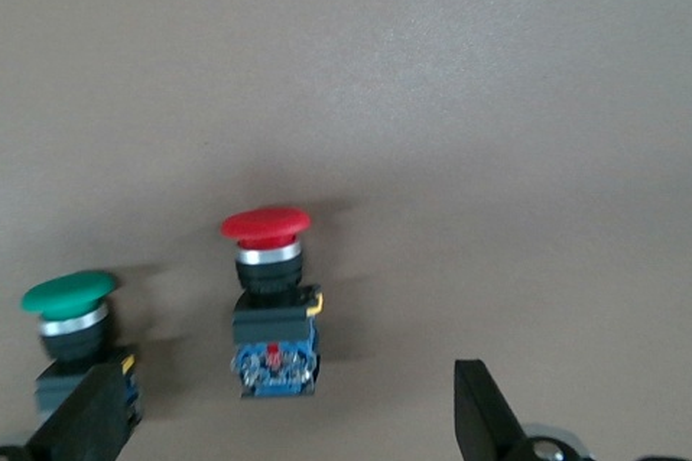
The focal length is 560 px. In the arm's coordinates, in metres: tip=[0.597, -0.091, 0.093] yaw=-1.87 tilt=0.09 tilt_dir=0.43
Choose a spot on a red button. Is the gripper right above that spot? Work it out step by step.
Red button: at (270, 304)
Spot straight below the gripper: (312, 293)
Offset right in the picture ≈ -0.018 m
Offset up in the picture ≈ -0.003 m
Picture right, in the arm's axes = (cos(yaw), sin(yaw)) = (cos(-1.87), sin(-1.87)) = (-0.295, -0.956)
Picture up, in the arm's axes = (-sin(yaw), cos(yaw)) = (0.956, -0.295)
Move = offset right * picture right + offset up * picture up = -0.018 * (-0.295, -0.956) + (-0.003) * (0.956, -0.295) = (0.002, 0.018) m
Target = tip + move = (0.597, -0.091) + (0.002, 0.018) = (0.599, -0.073) m
Length of the move = sqrt(0.002^2 + 0.018^2) = 0.018 m
Lined up (within 0.02 m)? 0.018 < 0.02, so yes
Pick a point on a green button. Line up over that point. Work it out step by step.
Green button: at (78, 340)
Spot straight below the gripper: (312, 293)
Offset right in the picture ≈ -0.105 m
Offset up in the picture ≈ -0.020 m
Picture right, in the arm's axes = (cos(yaw), sin(yaw)) = (cos(-1.87), sin(-1.87)) = (-0.295, -0.956)
Picture up, in the arm's axes = (-sin(yaw), cos(yaw)) = (0.956, -0.295)
Move = offset right * picture right + offset up * picture up = -0.105 * (-0.295, -0.956) + (-0.020) * (0.956, -0.295) = (0.012, 0.106) m
Target = tip + move = (0.597, -0.091) + (0.012, 0.106) = (0.609, 0.015) m
Length of the move = sqrt(0.012^2 + 0.106^2) = 0.107 m
Lined up before moving (within 0.02 m)? 0.107 >= 0.02, so no
